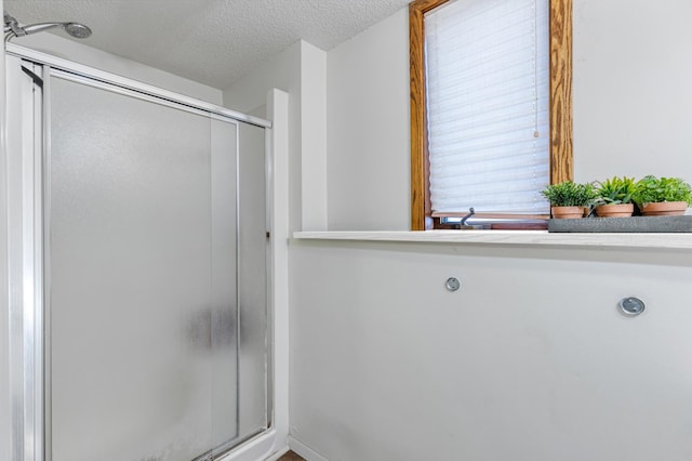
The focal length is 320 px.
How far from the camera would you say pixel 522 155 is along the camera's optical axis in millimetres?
1231

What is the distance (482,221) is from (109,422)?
1582mm

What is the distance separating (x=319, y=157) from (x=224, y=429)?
1387mm

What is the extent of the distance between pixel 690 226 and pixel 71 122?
171 cm

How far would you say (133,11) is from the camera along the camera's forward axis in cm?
149

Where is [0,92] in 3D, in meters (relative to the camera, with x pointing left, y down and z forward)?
(0.67, -0.27, 0.63)

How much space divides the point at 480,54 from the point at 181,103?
124 centimetres

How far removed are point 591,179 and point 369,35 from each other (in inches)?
47.2

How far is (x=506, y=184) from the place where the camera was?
1.27 metres

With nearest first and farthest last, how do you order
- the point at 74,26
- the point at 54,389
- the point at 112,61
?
the point at 54,389 → the point at 74,26 → the point at 112,61

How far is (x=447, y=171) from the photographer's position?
144cm

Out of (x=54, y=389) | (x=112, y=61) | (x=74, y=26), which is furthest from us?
(x=112, y=61)

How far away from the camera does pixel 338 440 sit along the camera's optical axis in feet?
4.79

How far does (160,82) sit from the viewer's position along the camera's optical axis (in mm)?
2051

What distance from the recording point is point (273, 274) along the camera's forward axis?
5.40 feet

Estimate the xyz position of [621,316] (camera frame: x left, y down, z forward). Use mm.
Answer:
(-689, 215, 812)

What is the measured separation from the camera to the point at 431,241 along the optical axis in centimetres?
113

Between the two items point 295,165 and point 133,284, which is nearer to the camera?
point 133,284

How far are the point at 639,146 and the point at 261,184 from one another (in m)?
1.46

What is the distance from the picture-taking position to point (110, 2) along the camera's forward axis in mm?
1432

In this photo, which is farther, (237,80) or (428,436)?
(237,80)

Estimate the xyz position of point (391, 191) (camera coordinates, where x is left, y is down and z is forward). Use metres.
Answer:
(-0.22, -0.19, 1.55)
